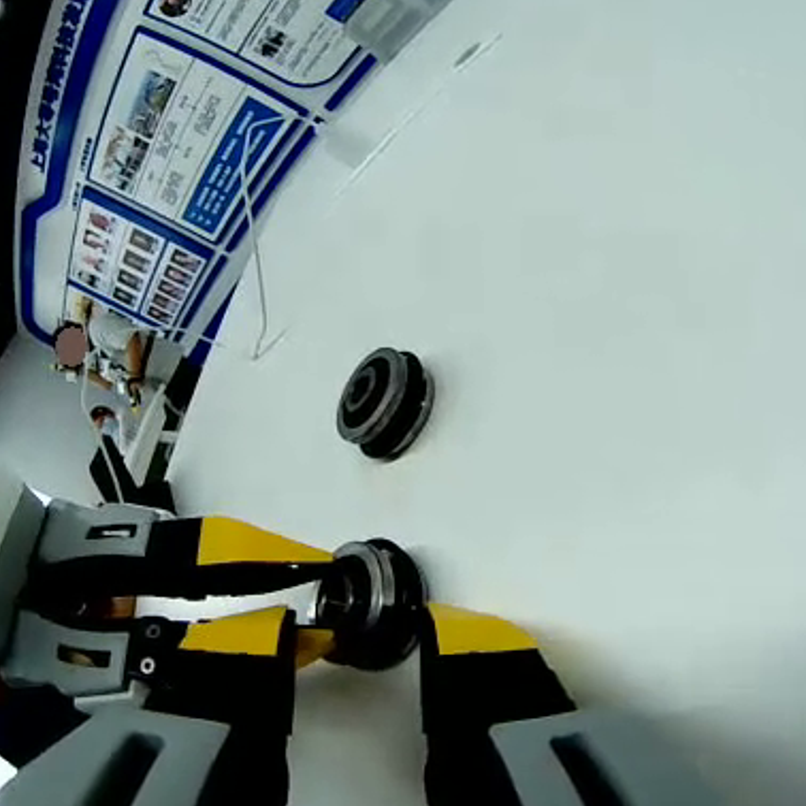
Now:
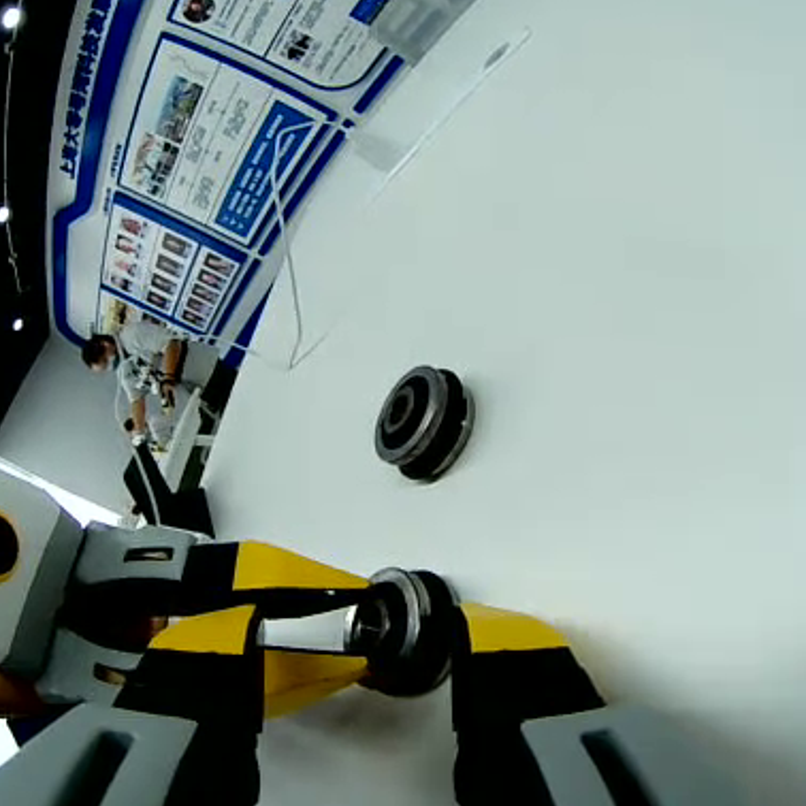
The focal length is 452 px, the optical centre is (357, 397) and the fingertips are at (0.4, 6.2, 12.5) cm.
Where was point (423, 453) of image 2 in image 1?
[383, 430]
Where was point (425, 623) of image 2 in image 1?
[388, 595]
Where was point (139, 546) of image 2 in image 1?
[102, 524]
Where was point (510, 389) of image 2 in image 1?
[472, 372]
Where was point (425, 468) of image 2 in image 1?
[385, 446]
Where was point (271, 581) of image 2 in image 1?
[236, 555]
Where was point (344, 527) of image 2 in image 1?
[306, 504]
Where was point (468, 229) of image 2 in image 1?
[432, 219]
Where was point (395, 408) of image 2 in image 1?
[357, 388]
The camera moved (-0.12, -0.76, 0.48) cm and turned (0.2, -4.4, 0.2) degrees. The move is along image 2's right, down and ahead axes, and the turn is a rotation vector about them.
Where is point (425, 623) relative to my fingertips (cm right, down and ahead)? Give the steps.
Same point in image 1: (388, 595)
Lens distortion: too large to triangulate
Estimated depth ≈ 11.5 cm
Right of the camera ≈ 1.9 cm
Down from the camera ≈ 6.4 cm
From the fingertips = (right, down, depth) − fingertips = (1.9, 6.4, 11.5) − (0.4, 6.2, 12.5) = (1.5, 0.2, -1.0) cm
Between the fingers? yes
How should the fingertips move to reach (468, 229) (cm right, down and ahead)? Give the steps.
Same point in image 1: (432, 219)
Lens distortion: small
Corrected for the turn = (432, 219) rotated by (-0.2, 4.4, -0.2) degrees = (467, 218)
Parallax in y = 218 − 229 = -11 px
Pixels from centre = 218 − 397 = -179 px
Depth = (focal length × move down − pixels from centre × move ahead) / parallax = (452 × (-0.76) − (-179) × 0.48) / (-11) = (-343.52 − (-85.92)) / (-11) = -257.6 / (-11) = 23.4 cm
Right of the camera ≈ 6.2 cm
Down from the camera ≈ -9.4 cm
From the fingertips = (right, down, depth) − fingertips = (6.2, -9.4, 23.4) − (0.4, 6.2, 12.5) = (5.8, -15.6, 10.9) cm
Between the fingers? no
